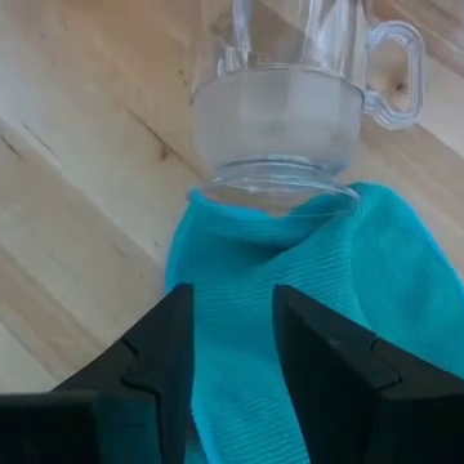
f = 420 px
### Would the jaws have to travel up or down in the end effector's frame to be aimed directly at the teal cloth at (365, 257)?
Down

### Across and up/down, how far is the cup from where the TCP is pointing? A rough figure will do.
Right 1 centimeter; up 5 centimeters

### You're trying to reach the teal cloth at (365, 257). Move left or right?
Right

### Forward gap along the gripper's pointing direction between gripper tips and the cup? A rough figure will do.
5 centimeters

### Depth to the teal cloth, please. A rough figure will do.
19 centimeters

